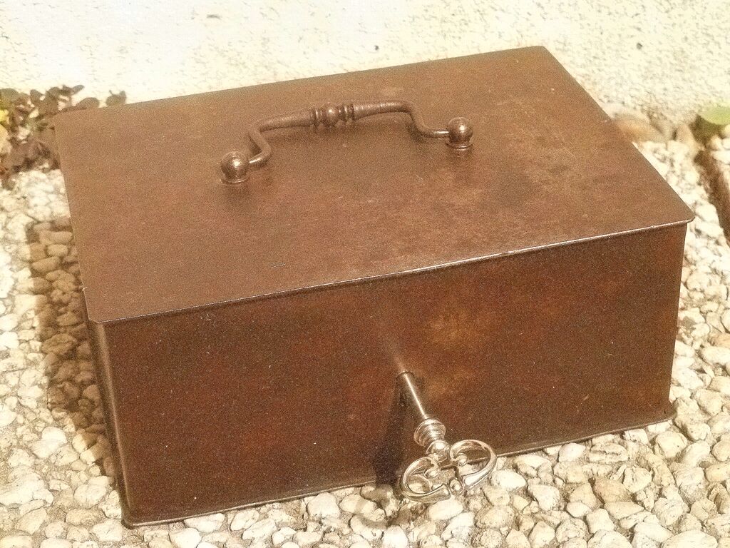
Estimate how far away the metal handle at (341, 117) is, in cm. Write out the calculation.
Endpoints: (219, 163), (472, 128)
Real span ≈ 12.3 cm
Span in the image = √((472 - 219)² + (163 - 128)²) = 255 px
Focal length ≈ 1450 px
Distance = focal length · real span / span in the image = 1450 · 12.3 / 255 = 69.9 cm
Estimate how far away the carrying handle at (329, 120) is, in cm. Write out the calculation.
Endpoints: (220, 160), (471, 125)
Real span ≈ 12.3 cm
Span in the image = √((471 - 220)² + (160 - 125)²) = 253 px
Distance = focal length · real span / span in the image = 1450 · 12.3 / 253 = 70.5 cm
